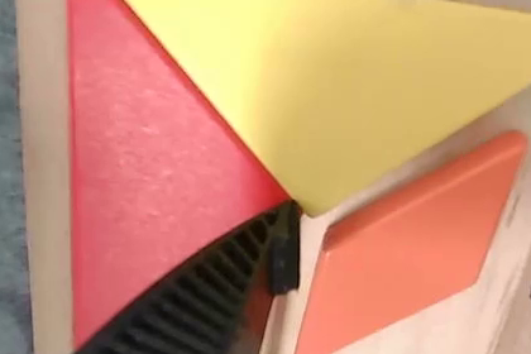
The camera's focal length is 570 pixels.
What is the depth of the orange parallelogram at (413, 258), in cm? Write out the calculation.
True size ≈ 2.8 cm
Endpoints: (382, 196), (437, 303)
Apparent size = sqrt((437 - 382)^2 + (303 - 196)^2) = 120 px
Depth = focal length * true size / apparent size = 570 * 2.8 / 120 = 13.3 cm
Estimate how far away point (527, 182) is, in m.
0.12
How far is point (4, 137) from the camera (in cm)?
12.6
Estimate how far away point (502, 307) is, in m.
0.14
